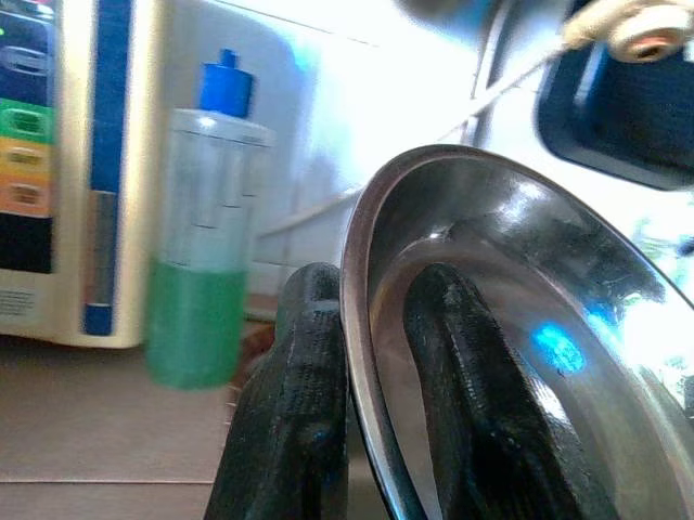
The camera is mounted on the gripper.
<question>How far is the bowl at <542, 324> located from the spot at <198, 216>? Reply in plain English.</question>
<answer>Looks like 18.5 centimetres.</answer>
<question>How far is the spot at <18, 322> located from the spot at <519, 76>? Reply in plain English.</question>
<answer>Looks like 38.0 centimetres.</answer>
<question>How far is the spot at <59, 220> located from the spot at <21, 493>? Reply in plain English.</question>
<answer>Looks like 13.2 centimetres.</answer>
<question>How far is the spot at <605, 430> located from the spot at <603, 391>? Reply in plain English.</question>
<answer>Looks like 1.6 centimetres.</answer>
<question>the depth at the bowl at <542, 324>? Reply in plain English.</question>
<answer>That's 18.8 centimetres.</answer>
